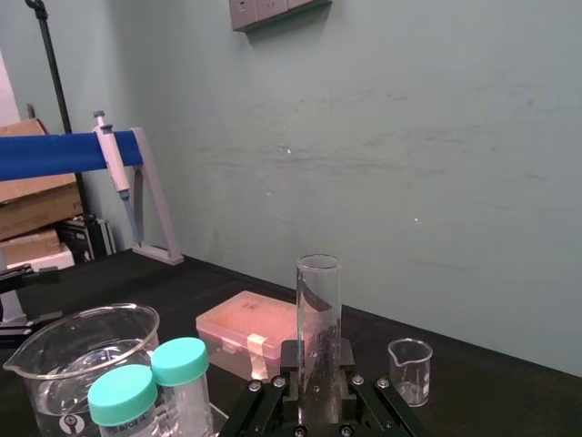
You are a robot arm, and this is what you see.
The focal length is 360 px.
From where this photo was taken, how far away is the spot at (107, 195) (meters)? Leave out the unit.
1.7
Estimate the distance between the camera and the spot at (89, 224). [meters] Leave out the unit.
1.1
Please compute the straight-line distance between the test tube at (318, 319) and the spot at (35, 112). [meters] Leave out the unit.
2.5
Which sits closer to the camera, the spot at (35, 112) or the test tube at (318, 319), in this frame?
test tube at (318, 319)
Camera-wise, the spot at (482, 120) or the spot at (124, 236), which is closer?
spot at (482, 120)
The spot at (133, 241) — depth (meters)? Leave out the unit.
1.6
